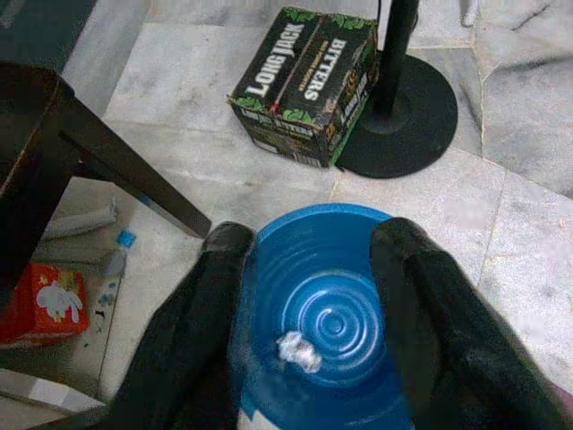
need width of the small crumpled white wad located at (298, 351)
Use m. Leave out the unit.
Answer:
0.042
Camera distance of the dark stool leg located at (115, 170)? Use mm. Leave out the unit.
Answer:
414
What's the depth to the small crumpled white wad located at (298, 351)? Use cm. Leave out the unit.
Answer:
57.5
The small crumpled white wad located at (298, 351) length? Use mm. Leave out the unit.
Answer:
79
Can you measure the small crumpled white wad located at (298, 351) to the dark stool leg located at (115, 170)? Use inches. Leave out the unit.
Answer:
15.0
